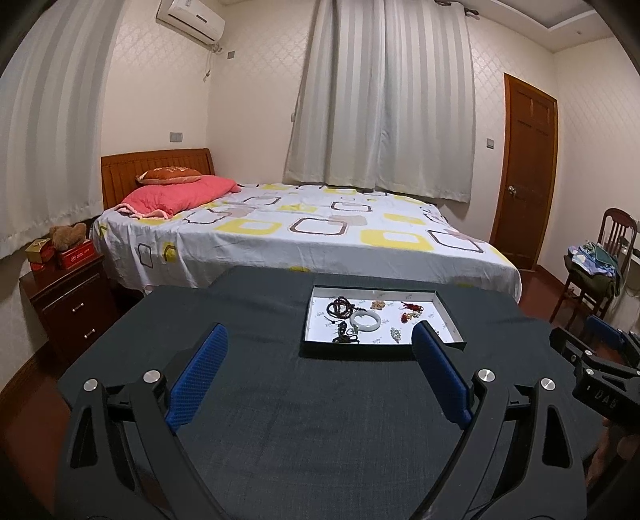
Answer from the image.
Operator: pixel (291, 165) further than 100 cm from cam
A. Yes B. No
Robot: A
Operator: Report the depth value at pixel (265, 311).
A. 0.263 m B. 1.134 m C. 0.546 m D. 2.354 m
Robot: C
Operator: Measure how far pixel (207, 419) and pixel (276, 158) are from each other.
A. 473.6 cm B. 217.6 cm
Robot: B
